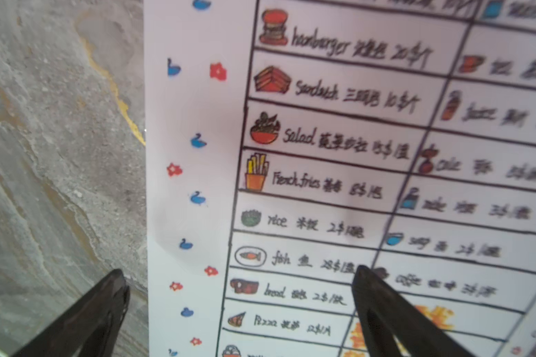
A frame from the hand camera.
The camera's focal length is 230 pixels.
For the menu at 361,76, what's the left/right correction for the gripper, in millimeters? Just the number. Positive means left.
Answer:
-44
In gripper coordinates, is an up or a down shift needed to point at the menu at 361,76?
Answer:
up
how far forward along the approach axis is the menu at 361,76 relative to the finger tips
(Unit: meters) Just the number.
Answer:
0.024
